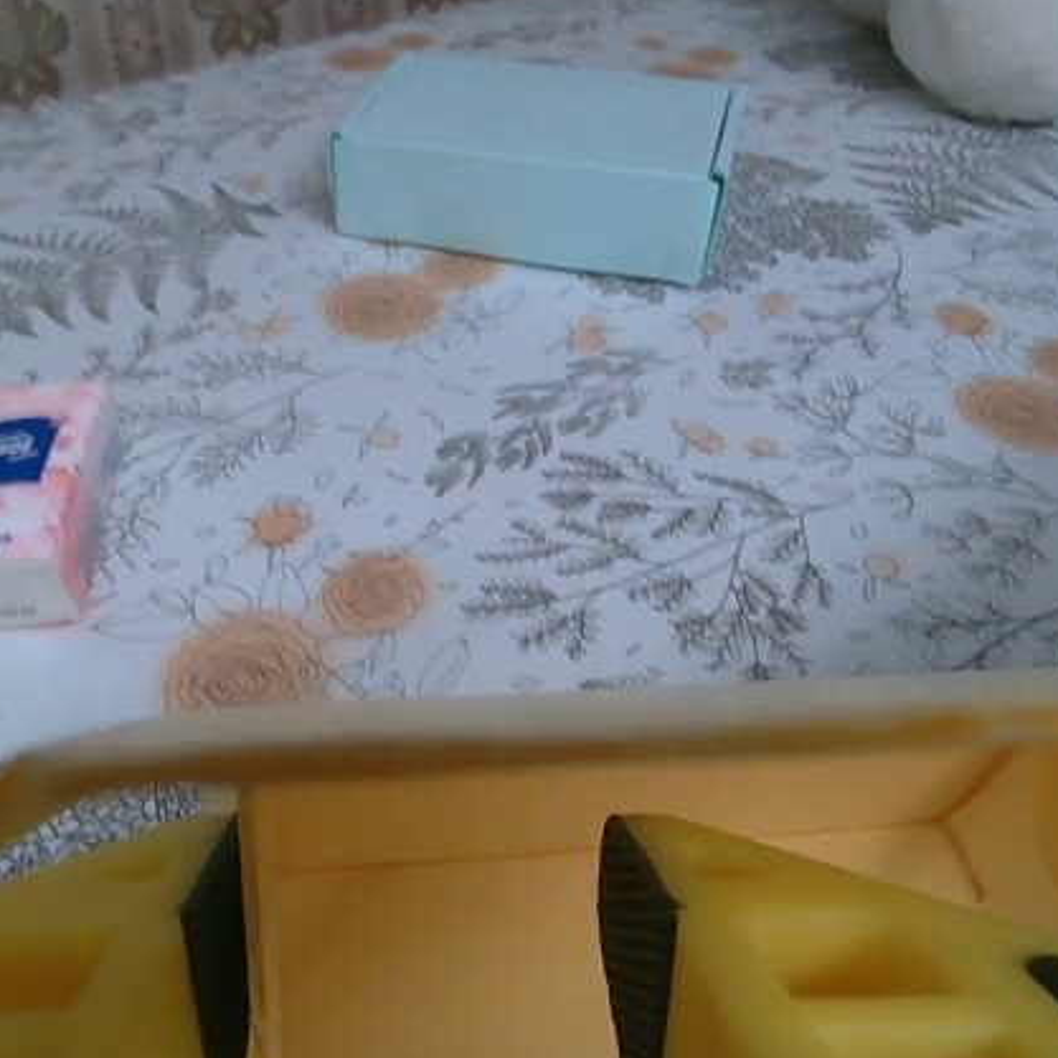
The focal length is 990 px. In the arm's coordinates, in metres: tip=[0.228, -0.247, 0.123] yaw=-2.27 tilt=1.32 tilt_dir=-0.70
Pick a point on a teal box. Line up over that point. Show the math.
Teal box: at (513, 161)
Going straight down, the gripper lands: below the image
Offset right in the image ≈ 0.035 m
Offset up in the image ≈ 0.311 m
Image right, in the arm's axes = (cos(yaw), sin(yaw)) = (cos(-2.27), sin(-2.27)) = (-0.644, -0.765)
Image up, in the arm's axes = (-sin(yaw), cos(yaw)) = (0.765, -0.644)
Move = offset right * image right + offset up * image up = 0.035 * (-0.644, -0.765) + 0.311 * (0.765, -0.644) = (0.215, -0.227) m
Goal = tip + move = (0.228, -0.247) + (0.215, -0.227) = (0.443, -0.474) m
Distance to move = sqrt(0.215^2 + (-0.227)^2) = 0.313 m
Already lined up (within 0.02 m)? 0.313 >= 0.02, so no
